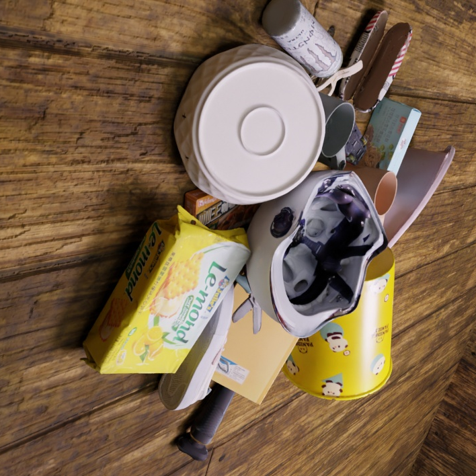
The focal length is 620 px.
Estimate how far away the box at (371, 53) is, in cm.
101.7
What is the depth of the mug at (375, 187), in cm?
114.3
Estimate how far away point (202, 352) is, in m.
0.919
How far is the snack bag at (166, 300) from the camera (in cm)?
82.6
